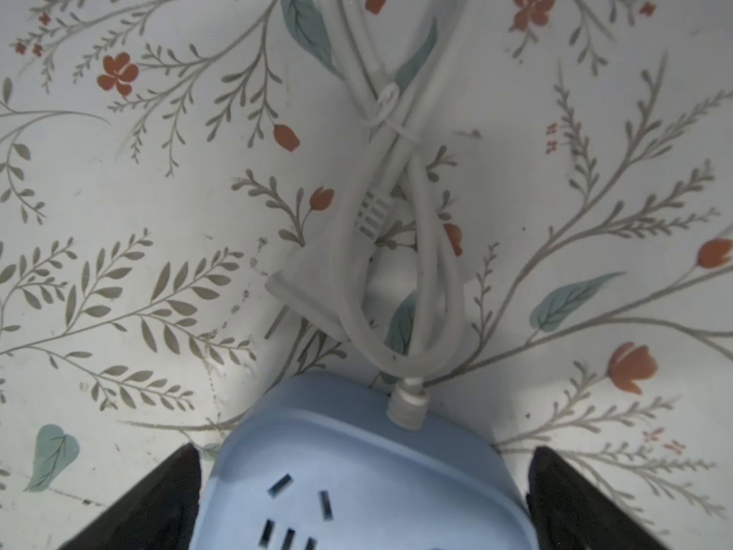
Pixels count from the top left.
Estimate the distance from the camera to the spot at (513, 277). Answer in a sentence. The depth is 111 mm.
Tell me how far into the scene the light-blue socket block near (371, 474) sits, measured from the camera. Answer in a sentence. I'd say 89 mm.
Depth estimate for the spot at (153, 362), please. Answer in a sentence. I'd estimate 127 mm.
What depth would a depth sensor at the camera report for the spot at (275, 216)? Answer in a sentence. The spot at (275, 216) sits about 117 mm away.
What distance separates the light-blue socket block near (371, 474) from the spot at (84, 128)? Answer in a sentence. I get 147 mm.
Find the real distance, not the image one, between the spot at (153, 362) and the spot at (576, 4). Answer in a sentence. I get 182 mm.
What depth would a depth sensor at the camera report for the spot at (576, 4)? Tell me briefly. Roughly 102 mm.
